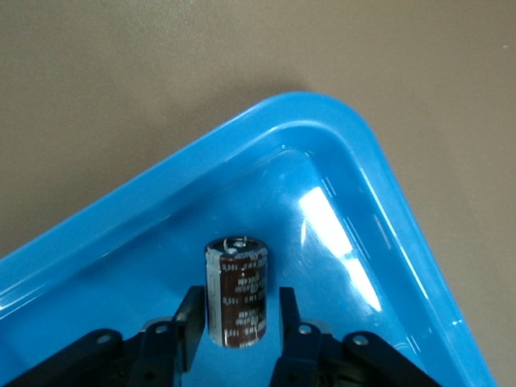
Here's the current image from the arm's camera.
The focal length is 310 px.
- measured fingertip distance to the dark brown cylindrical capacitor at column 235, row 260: 4.1 cm
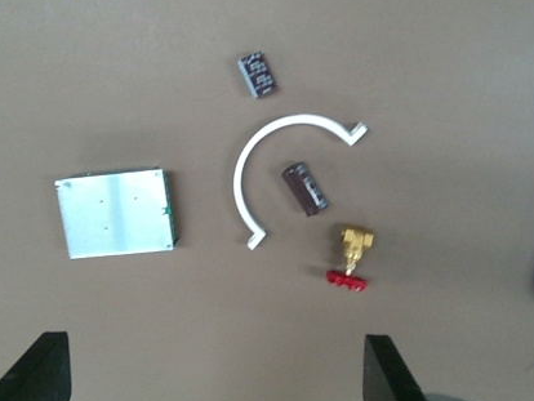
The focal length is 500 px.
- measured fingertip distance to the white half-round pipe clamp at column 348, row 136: 44.6 cm
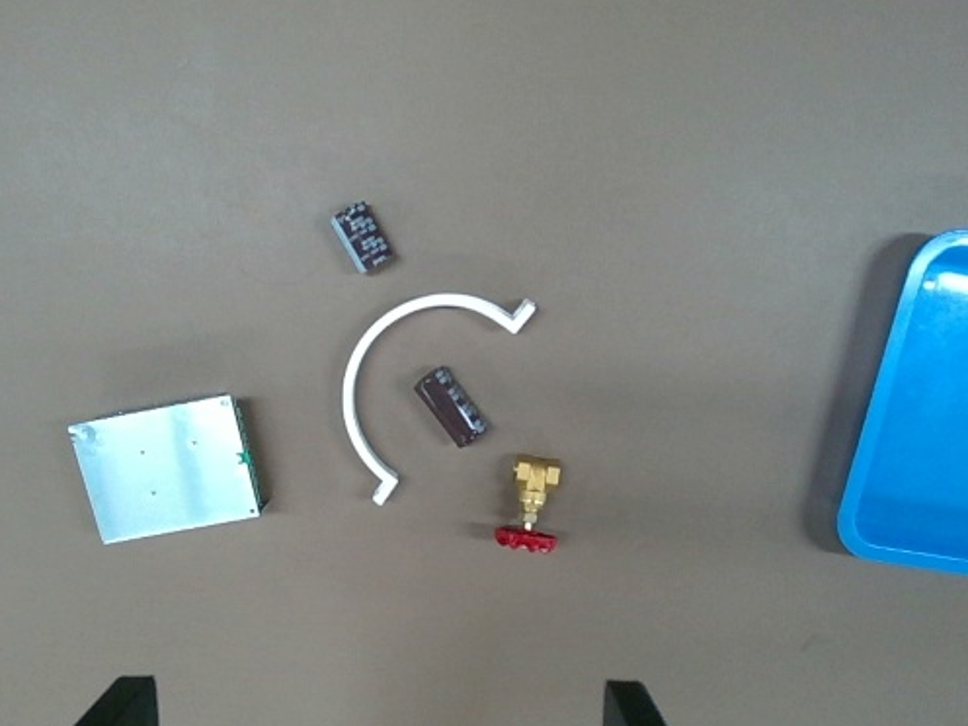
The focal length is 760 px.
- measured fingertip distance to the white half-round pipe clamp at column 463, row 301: 45.0 cm
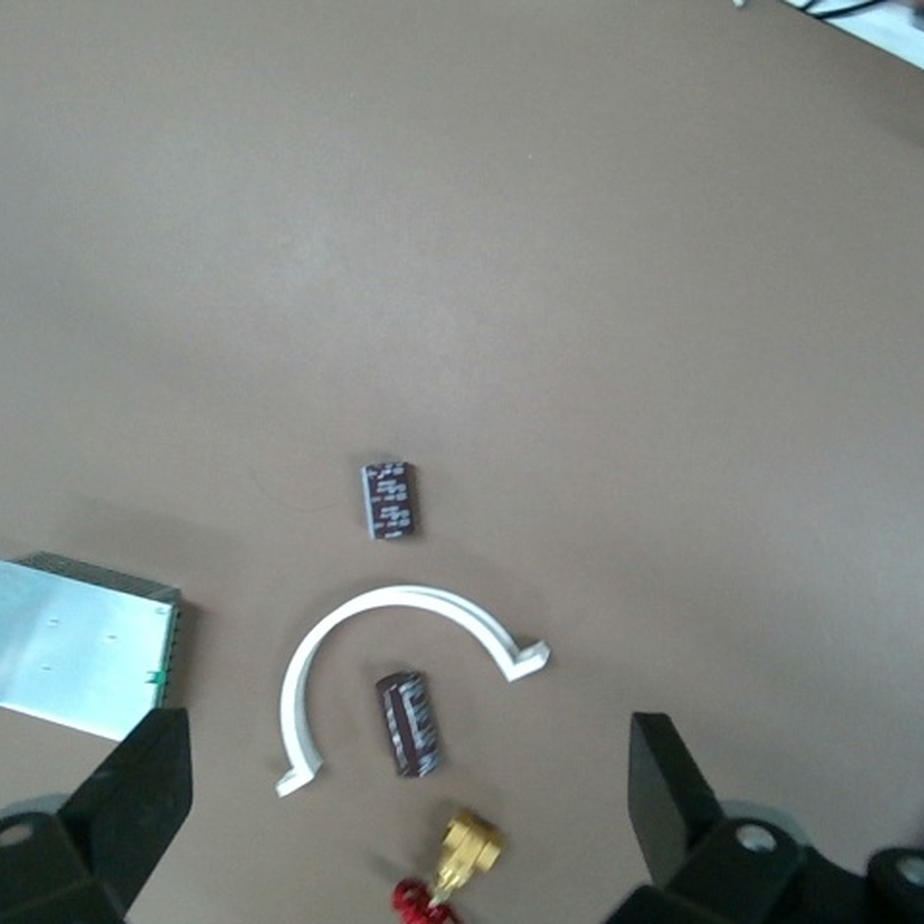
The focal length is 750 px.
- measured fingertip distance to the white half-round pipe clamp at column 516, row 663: 31.1 cm
